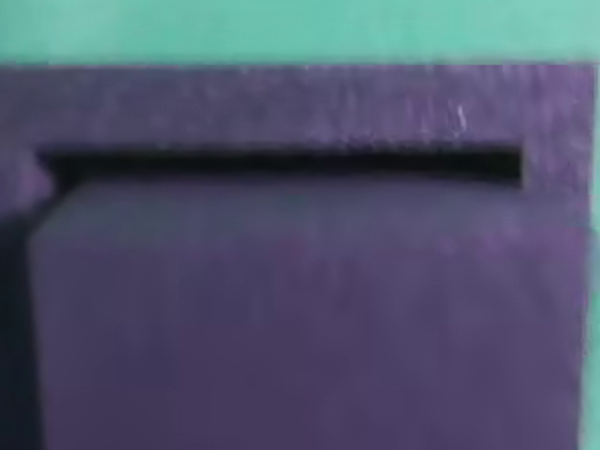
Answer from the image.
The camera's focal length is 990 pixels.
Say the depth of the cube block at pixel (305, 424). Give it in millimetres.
105mm
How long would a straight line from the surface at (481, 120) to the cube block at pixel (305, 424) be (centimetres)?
4.5cm
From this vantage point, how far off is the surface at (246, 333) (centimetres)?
10.3cm
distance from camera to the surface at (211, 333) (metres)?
0.102m
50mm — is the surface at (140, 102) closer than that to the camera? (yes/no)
no
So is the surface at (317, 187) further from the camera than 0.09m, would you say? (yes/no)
yes
